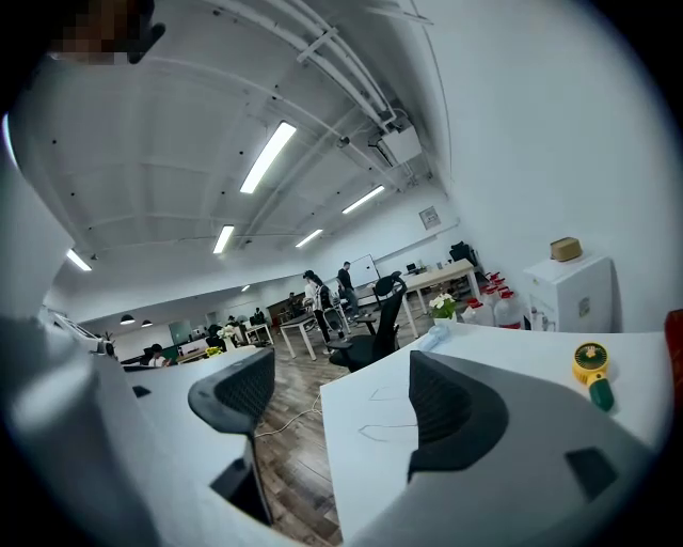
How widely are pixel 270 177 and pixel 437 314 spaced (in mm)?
3829

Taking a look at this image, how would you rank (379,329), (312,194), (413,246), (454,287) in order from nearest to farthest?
(379,329)
(454,287)
(312,194)
(413,246)

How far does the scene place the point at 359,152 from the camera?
93.40 inches

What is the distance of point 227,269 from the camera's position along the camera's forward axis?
472.5 cm

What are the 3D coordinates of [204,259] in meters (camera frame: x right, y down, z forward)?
(-4.294, -0.423, 4.272)

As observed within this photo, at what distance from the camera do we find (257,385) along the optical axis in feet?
0.22

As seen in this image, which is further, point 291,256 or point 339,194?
point 291,256

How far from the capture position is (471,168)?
130.3cm

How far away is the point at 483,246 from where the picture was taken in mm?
2260

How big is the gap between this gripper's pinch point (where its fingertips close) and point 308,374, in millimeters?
2727

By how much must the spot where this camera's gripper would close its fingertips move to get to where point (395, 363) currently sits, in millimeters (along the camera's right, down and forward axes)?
(206, 270, 404)

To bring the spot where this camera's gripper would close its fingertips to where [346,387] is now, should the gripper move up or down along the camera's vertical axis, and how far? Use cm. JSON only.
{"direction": "down", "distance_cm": 33.4}

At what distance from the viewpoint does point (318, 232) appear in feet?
17.80

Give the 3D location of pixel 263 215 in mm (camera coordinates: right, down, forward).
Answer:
(-2152, -1614, 4191)

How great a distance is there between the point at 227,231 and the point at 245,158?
1.54 metres

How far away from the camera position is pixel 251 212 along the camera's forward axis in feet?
13.03

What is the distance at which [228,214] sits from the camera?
11.949ft

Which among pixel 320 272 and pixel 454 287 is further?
pixel 320 272

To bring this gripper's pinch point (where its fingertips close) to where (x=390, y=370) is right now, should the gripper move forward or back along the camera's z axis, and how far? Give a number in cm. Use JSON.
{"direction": "forward", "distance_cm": 37.8}

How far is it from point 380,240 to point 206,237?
213.59 inches

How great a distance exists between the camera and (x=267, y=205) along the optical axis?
12.337 feet

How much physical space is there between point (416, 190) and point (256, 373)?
5.63 m

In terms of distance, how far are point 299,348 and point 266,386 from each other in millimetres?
4181

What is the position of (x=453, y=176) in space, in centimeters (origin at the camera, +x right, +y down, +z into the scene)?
(197.2, -165.7, 222.2)

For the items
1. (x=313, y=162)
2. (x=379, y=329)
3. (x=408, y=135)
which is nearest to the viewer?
(x=379, y=329)

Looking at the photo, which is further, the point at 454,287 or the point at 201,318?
the point at 201,318

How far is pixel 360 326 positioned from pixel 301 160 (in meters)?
3.98
